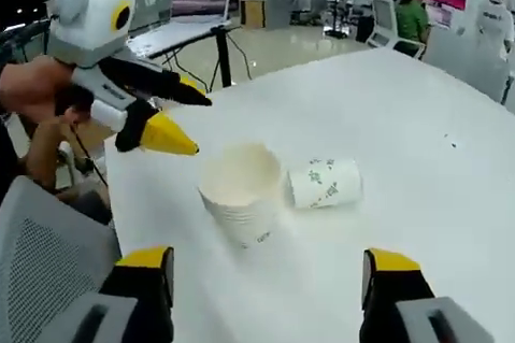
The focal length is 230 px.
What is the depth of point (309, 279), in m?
0.210
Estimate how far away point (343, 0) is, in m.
4.185
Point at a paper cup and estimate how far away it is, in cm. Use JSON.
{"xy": [328, 182], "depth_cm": 25.1}
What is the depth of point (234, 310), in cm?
18.4
